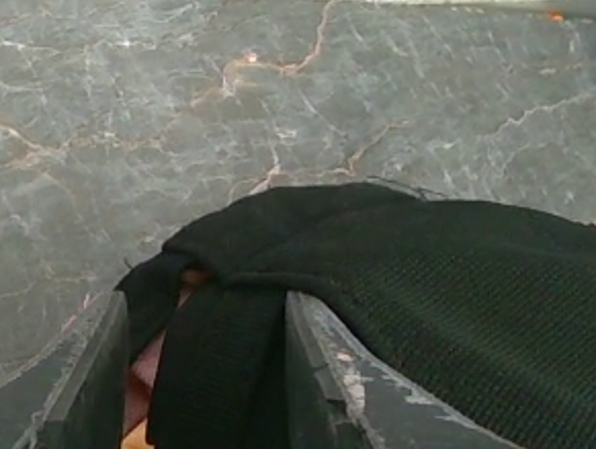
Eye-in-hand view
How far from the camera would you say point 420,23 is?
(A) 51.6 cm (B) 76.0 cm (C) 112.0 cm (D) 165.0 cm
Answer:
(A) 51.6 cm
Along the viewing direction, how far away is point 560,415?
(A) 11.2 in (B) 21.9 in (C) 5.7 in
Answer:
(C) 5.7 in
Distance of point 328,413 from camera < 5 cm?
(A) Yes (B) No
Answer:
(B) No
